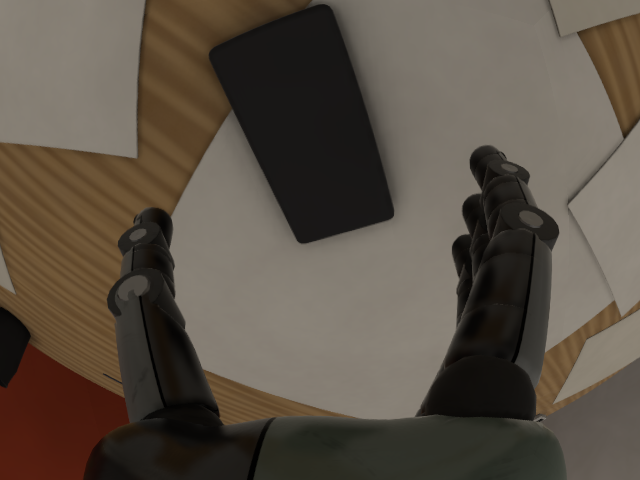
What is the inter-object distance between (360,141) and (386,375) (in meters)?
0.442

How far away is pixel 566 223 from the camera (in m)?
0.326

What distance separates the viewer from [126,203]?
0.311 m

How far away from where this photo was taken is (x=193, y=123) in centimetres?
26.1

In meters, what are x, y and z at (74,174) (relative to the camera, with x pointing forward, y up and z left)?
(0.284, 0.076, 0.283)

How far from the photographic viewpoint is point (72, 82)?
218mm

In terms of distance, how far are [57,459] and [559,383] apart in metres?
1.663

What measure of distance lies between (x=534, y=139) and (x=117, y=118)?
1.367ft

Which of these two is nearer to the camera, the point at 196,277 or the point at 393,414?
the point at 196,277

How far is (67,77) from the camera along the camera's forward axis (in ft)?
0.703

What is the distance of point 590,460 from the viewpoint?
3.905 ft

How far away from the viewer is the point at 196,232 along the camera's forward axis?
0.332 meters

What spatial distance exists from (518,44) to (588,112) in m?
0.122

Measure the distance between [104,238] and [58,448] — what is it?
3.421 feet

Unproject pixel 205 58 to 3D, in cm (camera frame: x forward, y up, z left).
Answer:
(22.5, 15.3, 9.7)

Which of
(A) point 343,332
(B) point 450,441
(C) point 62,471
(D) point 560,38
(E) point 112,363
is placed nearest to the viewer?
(B) point 450,441

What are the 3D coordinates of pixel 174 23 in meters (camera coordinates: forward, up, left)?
(0.203, 0.182, 0.122)

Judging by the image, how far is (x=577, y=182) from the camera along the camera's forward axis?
0.948ft

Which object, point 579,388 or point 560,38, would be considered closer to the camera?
point 560,38

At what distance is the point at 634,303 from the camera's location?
0.451m

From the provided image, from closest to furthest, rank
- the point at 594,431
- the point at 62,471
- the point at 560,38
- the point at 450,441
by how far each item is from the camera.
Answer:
1. the point at 450,441
2. the point at 560,38
3. the point at 62,471
4. the point at 594,431

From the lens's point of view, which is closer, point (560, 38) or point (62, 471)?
point (560, 38)

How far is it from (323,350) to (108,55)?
0.474 meters
